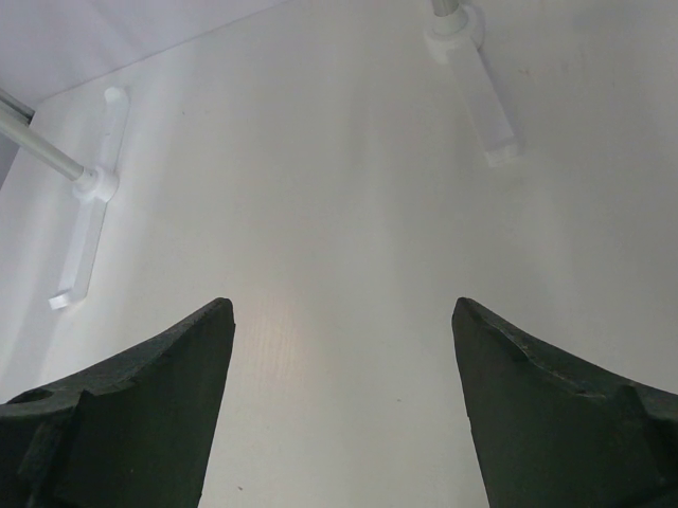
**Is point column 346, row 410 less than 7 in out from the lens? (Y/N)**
N

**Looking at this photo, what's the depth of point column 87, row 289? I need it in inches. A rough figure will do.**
About 22 in.

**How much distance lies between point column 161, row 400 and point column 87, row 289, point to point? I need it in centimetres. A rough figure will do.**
Somewhere around 55 cm.

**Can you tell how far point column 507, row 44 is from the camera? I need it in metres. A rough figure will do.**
Maybe 0.45 m.

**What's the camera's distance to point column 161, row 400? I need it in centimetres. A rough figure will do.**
Its depth is about 9 cm.

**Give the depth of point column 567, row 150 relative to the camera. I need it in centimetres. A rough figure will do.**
About 38 cm.

